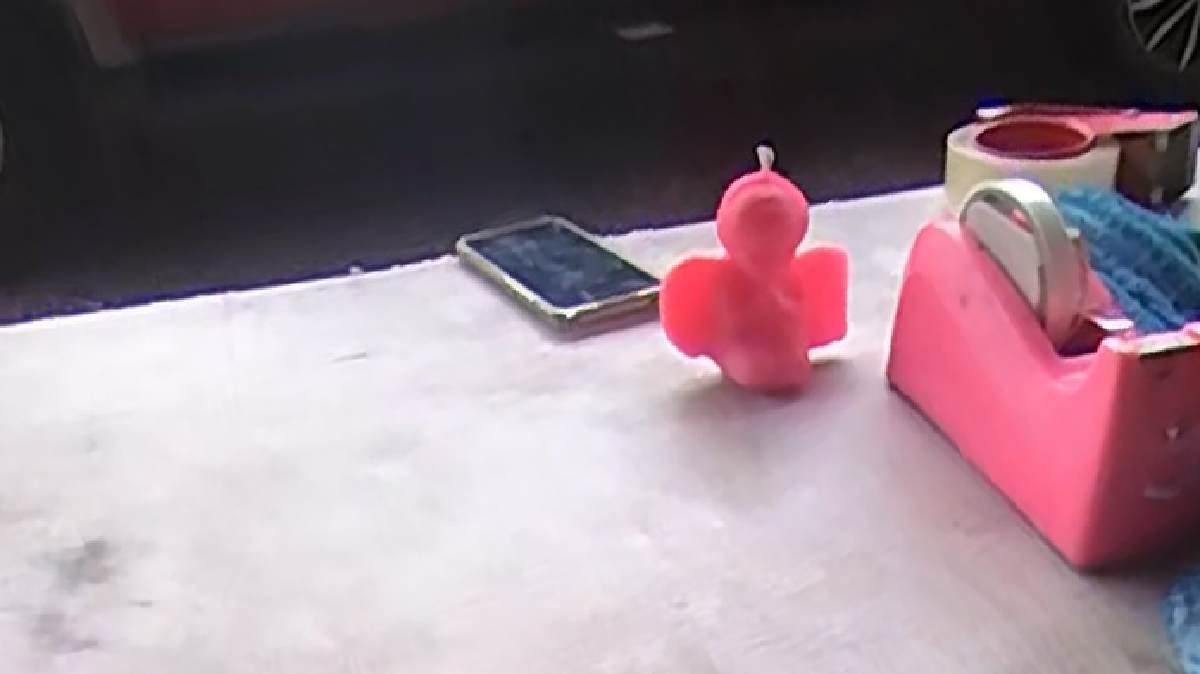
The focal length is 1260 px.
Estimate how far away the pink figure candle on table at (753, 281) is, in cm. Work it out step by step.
Edges: (799, 187), (680, 353)
Real size ≈ 10.9 cm
Size in pixels = √((799 − 680)² + (353 − 187)²) = 204 px
Depth = focal length × real size ÷ size in pixels = 1260 × 10.9 ÷ 204 = 67.3 cm
